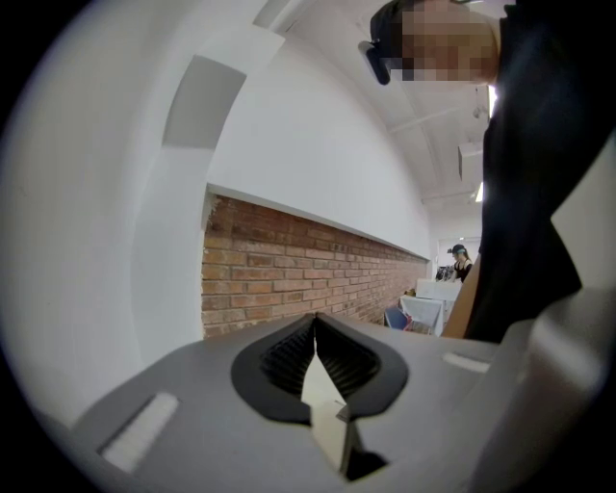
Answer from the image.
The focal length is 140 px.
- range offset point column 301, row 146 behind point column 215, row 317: 4.3 in
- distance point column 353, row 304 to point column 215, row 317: 36.2 in
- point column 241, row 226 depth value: 21.9 in
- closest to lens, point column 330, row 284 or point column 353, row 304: point column 330, row 284
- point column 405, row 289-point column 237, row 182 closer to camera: point column 237, row 182
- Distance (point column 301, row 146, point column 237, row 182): 13.8 in
